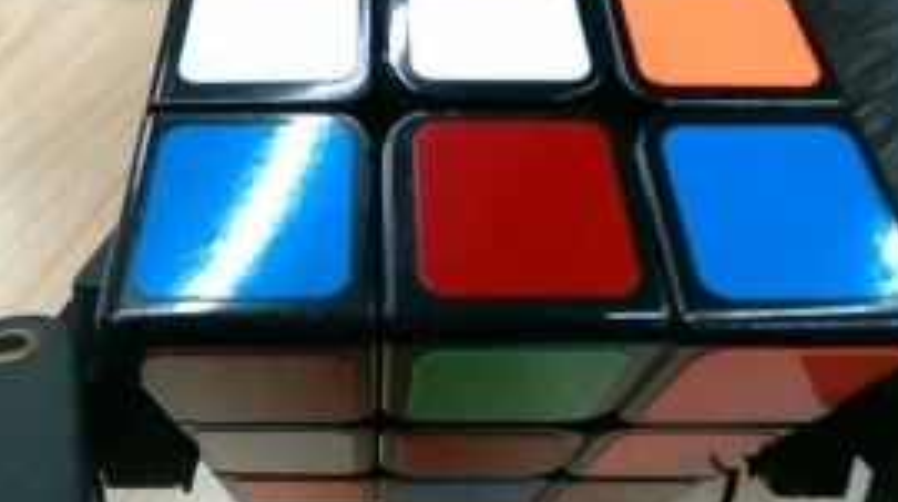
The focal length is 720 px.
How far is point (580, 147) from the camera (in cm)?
6.6
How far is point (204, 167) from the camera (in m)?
0.064
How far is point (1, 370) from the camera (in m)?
0.069
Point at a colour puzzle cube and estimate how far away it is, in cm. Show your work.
Location: (517, 264)
Edge pixels: (134, 177), (879, 177)
Size in the image = 879 − 134 = 745 px
Real size ≈ 6.6 cm
Distance from the camera = focal length × real size ÷ size in the image = 720 × 6.6 ÷ 745 = 6.4 cm
